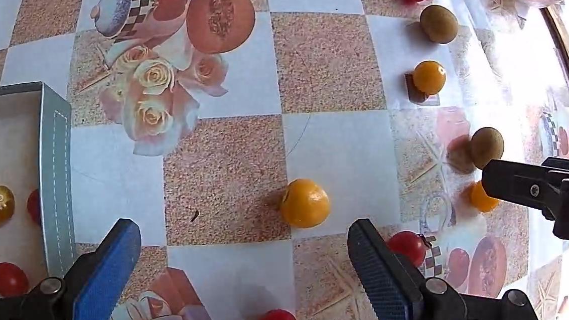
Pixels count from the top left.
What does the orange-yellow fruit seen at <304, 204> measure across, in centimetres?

2.4 centimetres

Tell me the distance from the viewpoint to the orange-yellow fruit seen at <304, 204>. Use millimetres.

138 millimetres from the camera.

